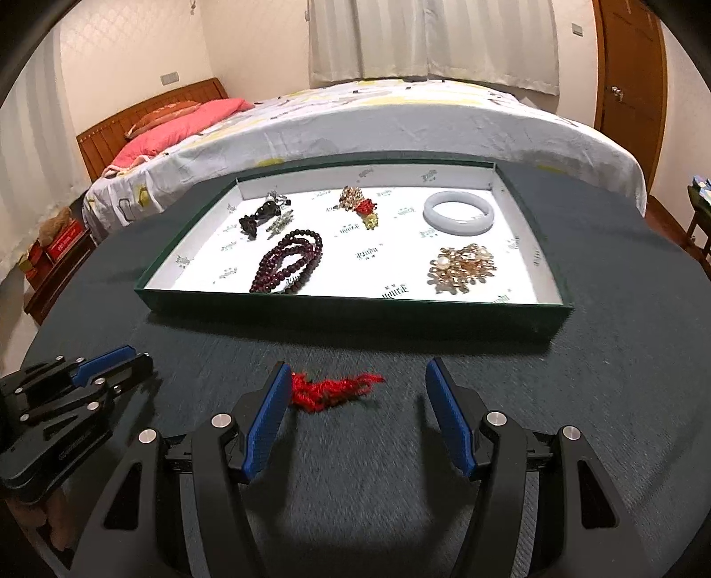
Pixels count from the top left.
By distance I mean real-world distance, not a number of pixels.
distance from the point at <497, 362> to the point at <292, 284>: 15 centimetres
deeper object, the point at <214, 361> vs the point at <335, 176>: the point at <335, 176>
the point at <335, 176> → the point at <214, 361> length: 24 centimetres
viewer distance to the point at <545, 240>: 15 centimetres
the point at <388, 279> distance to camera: 19 centimetres
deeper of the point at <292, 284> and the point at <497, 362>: the point at <292, 284>
